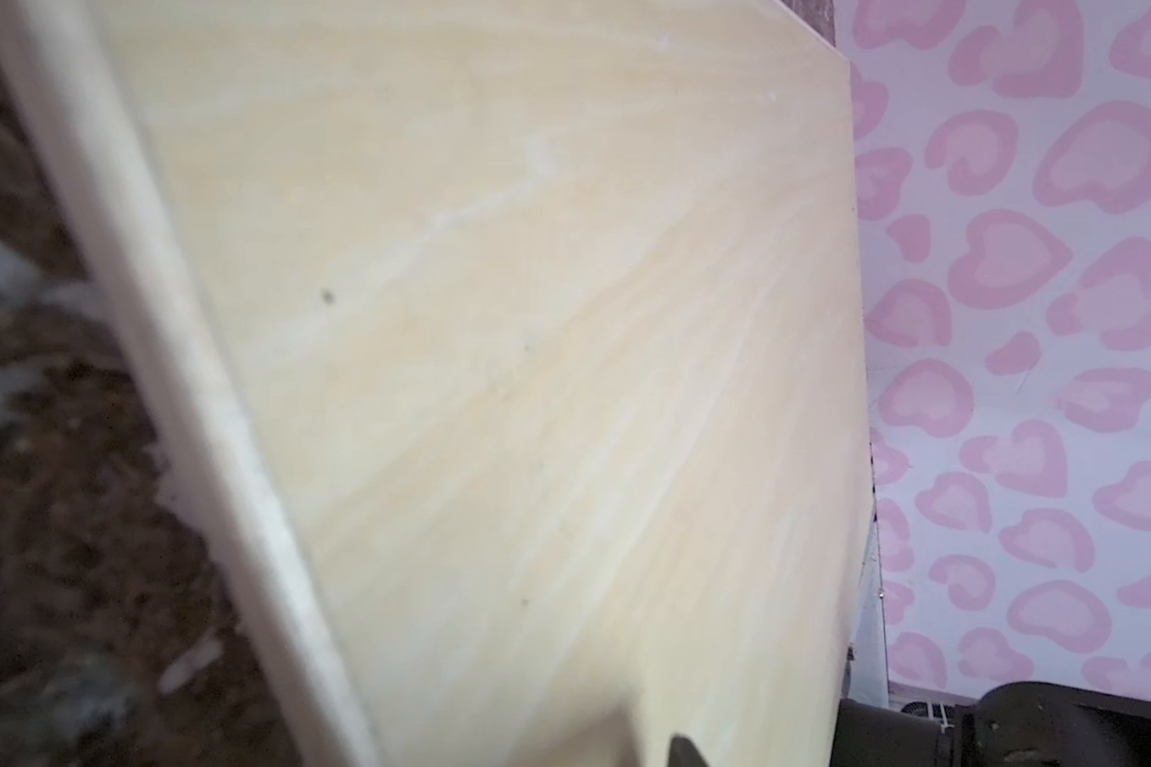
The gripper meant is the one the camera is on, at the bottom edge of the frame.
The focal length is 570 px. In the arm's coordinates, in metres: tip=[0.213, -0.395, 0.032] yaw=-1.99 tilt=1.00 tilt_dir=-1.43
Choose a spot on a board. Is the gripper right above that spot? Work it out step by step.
Board: pixel (453, 186)
Going straight down, the gripper lands at: (462, 725)
Error right in the picture ≈ -0.037 m
Error up in the picture ≈ 0.075 m
Picture right, in the arm's axes = (cos(yaw), sin(yaw)) = (cos(-1.99), sin(-1.99)) = (-0.407, -0.913)
Picture up, in the arm's axes = (-sin(yaw), cos(yaw)) = (0.913, -0.407)
Move = error right × picture right + error up × picture up = -0.037 × (-0.407, -0.913) + 0.075 × (0.913, -0.407) = (0.084, 0.003) m
Goal = tip + move = (0.213, -0.395) + (0.084, 0.003) = (0.297, -0.392) m
Length of the move = √(0.084² + 0.003²) = 0.084 m
Lined up (within 0.02 m)? 0.084 ≥ 0.02, so no
